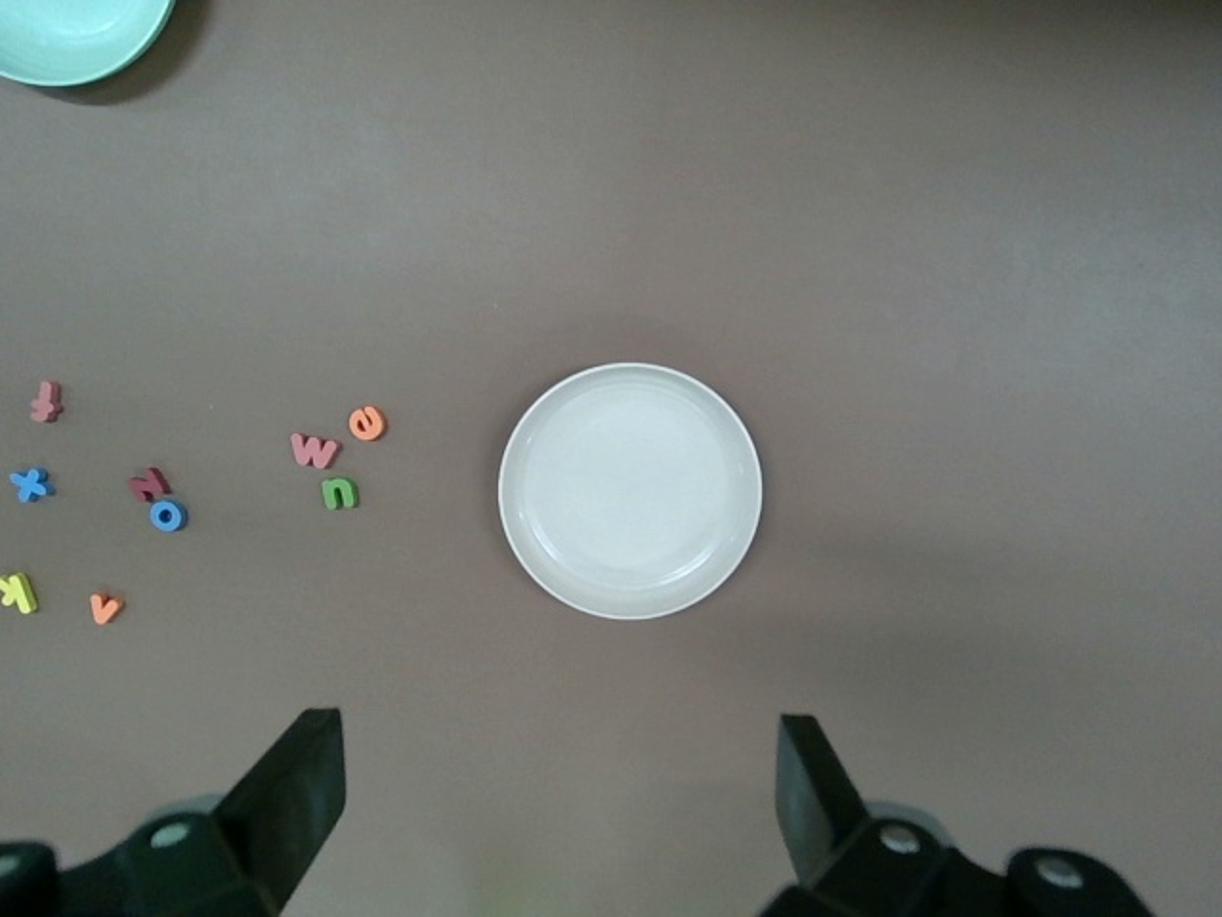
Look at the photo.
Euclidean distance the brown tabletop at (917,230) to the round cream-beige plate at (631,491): 11.3 in
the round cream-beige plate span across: 7.9 in
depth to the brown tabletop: 21.3 in
